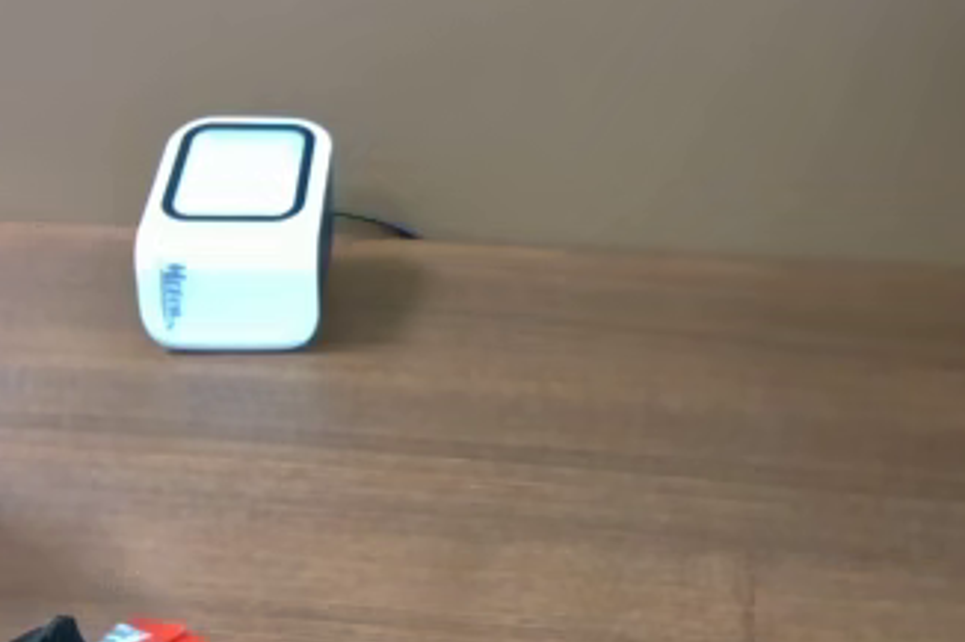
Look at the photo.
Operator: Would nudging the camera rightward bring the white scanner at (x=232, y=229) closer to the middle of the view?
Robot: no
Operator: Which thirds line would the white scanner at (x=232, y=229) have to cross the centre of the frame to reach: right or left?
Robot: right
